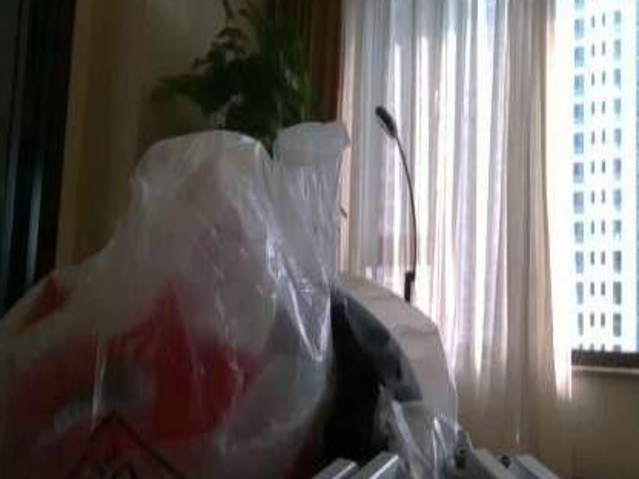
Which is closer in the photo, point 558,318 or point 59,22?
point 558,318

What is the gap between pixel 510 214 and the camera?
2317 mm

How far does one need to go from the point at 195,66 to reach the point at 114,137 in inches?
16.92

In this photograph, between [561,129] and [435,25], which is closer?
[561,129]

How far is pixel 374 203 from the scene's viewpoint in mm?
2775

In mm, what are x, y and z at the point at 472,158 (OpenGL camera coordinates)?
(785, 309, -2497)

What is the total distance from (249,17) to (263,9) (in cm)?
20.3

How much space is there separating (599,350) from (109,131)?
2.398 meters

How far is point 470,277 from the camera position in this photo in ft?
7.896

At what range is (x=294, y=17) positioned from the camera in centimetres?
305.4

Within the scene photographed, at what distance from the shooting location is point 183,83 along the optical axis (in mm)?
2306

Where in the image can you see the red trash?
(146,413)

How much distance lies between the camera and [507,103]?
2.415m

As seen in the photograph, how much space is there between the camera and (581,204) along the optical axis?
2.337 metres

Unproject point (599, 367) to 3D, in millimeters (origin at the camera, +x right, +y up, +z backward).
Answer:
(1282, -439, -2102)

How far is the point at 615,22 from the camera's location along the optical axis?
2.392m

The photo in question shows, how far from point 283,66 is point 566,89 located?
1362mm
